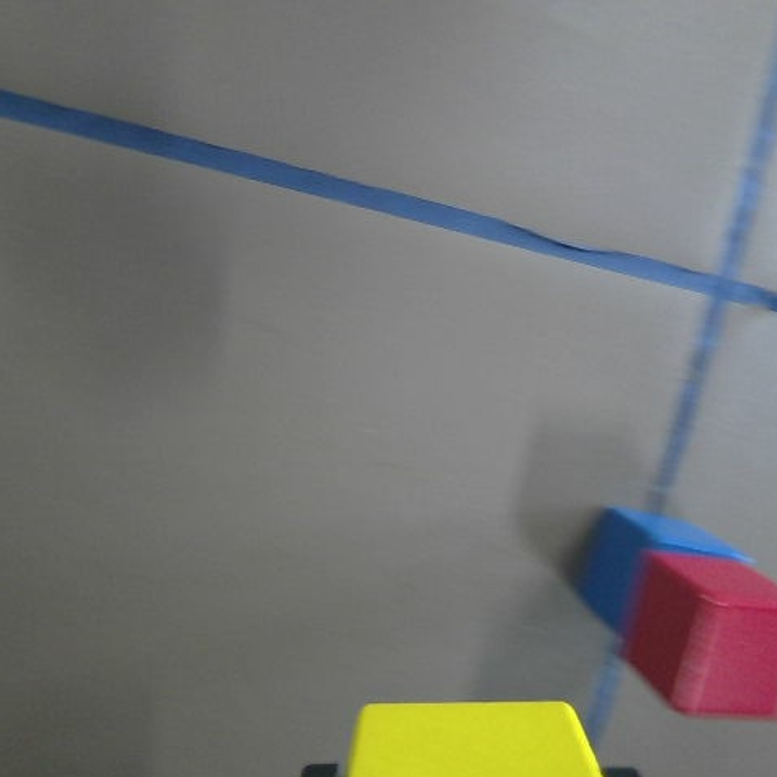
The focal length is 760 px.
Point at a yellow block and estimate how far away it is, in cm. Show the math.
Position in the image: (408, 743)
Edge pixels: (352, 743), (588, 743)
Size in the image = 588 − 352 = 236 px
Actual size ≈ 4.6 cm
Depth = focal length × actual size ÷ size in the image = 760 × 4.6 ÷ 236 = 14.8 cm
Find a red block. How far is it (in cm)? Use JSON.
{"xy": [720, 638], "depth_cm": 29.1}
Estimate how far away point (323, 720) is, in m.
0.360
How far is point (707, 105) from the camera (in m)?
0.358
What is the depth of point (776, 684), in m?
0.299
